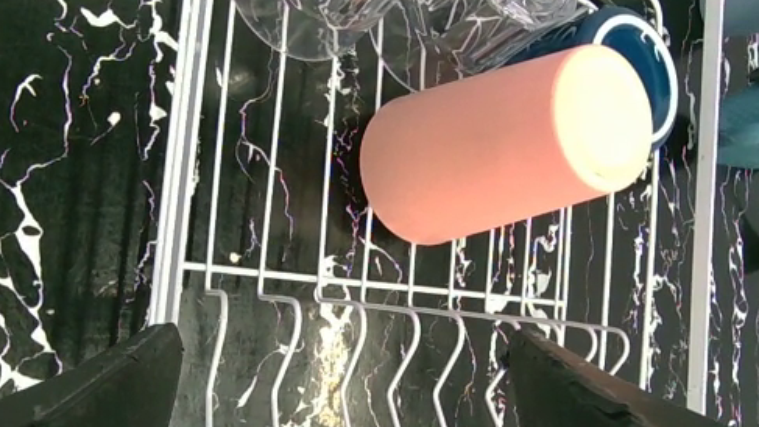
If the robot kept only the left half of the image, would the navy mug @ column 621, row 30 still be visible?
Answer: no
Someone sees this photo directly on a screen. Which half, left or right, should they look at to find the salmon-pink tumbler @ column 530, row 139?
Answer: right
